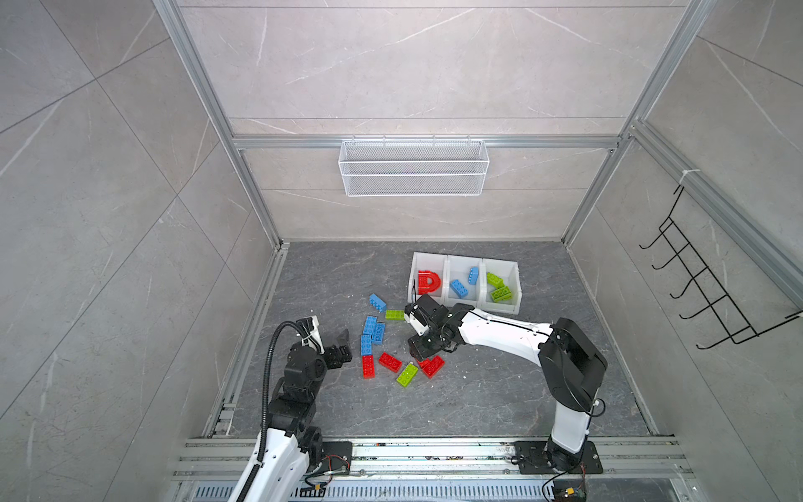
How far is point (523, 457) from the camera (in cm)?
74.9
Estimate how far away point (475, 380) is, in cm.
87.6
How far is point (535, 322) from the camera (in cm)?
99.9
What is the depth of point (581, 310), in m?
1.04
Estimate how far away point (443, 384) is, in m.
0.87
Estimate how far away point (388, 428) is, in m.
0.80
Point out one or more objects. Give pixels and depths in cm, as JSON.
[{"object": "blue lego brick", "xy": [379, 304], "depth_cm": 101.1}, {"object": "black corrugated cable hose", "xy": [291, 323], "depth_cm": 62.3}, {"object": "blue lego brick", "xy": [366, 339], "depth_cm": 93.9}, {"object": "red lego brick upright", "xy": [368, 362], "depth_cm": 89.4}, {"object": "red lego brick small", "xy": [392, 363], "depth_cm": 89.1}]
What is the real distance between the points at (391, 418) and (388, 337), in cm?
23.5
